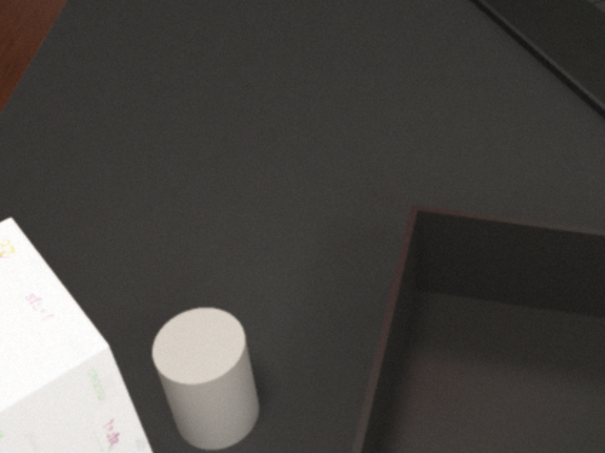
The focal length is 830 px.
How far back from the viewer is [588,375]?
46.7 cm

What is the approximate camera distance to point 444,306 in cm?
50.8

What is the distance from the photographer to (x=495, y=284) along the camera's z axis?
19.51 inches

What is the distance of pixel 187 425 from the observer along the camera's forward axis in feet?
1.466

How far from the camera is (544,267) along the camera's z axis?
0.474 m

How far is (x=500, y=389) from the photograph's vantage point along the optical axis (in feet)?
1.528

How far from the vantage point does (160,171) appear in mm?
617
